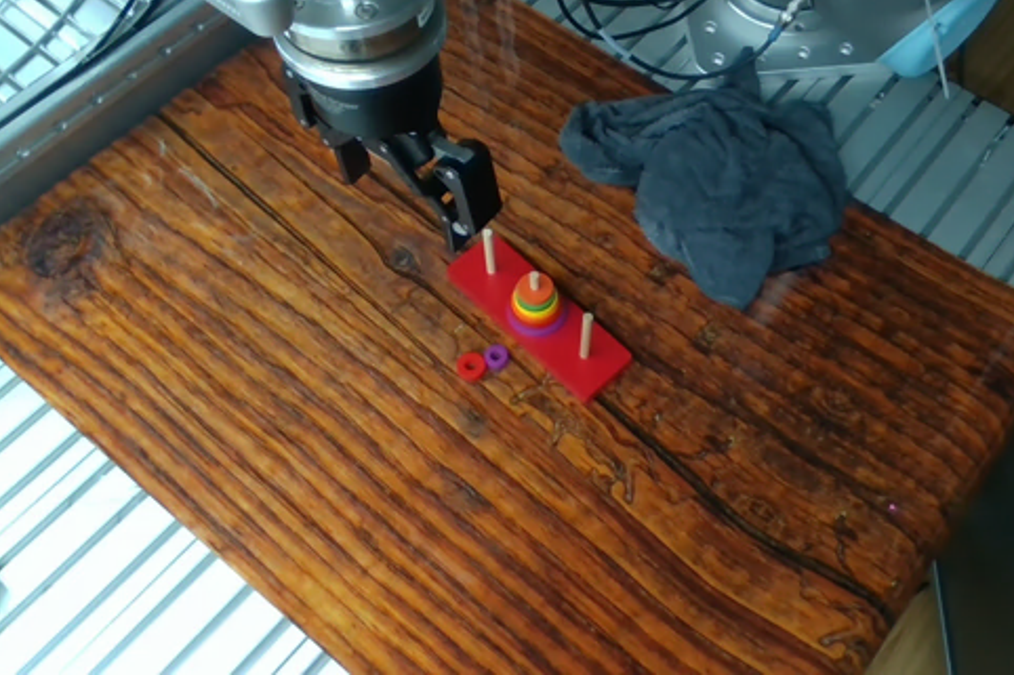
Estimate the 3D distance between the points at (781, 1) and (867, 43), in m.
0.12
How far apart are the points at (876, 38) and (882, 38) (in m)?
0.008
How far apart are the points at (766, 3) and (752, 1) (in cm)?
1.8
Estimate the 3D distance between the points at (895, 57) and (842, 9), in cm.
6.8
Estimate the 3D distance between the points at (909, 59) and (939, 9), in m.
0.05
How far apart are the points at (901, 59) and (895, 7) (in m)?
0.05
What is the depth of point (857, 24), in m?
0.90
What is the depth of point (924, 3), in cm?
84.2
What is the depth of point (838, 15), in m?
0.92
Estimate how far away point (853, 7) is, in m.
0.89
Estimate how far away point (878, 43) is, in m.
0.90
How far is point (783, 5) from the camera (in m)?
0.98
